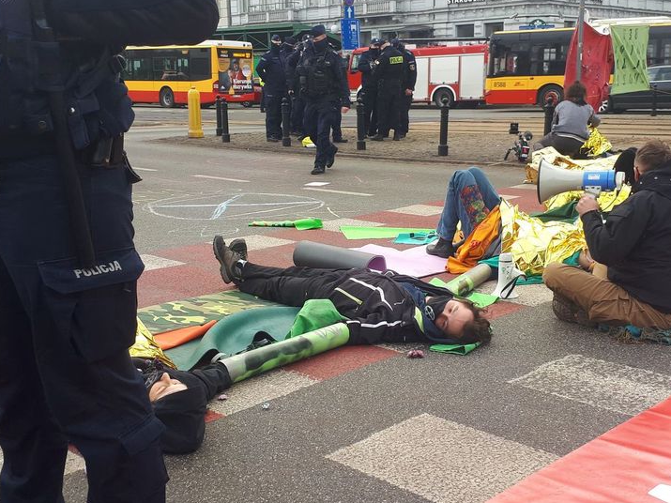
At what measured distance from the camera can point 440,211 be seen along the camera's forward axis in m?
9.48

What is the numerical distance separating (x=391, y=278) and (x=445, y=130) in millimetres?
10514

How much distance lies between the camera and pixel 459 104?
3509 centimetres

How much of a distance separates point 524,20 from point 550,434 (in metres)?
41.3

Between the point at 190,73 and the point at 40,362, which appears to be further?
the point at 190,73

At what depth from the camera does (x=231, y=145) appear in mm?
17636

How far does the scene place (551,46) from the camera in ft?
98.7

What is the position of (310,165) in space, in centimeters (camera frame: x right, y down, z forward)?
(-43, -147, 1424)

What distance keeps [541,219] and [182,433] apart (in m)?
5.37

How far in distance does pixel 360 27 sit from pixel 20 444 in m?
49.8

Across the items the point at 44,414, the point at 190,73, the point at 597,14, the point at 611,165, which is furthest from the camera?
the point at 597,14

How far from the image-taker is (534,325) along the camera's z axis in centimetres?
507

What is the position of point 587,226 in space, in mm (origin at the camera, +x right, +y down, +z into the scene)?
(1455, -144, 4771)

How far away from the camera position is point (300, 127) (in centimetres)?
1825

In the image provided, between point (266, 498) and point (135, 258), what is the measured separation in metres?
1.19

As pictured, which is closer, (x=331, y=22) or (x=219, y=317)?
(x=219, y=317)

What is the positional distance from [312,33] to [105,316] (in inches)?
504

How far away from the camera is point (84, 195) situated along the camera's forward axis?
6.66ft

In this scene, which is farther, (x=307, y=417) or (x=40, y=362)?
(x=307, y=417)

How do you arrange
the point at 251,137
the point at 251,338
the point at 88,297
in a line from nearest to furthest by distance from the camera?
1. the point at 88,297
2. the point at 251,338
3. the point at 251,137

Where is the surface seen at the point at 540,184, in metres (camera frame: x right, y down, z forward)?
(1.94, -0.64, 7.84)

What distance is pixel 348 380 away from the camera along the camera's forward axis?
409 cm

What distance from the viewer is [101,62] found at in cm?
207
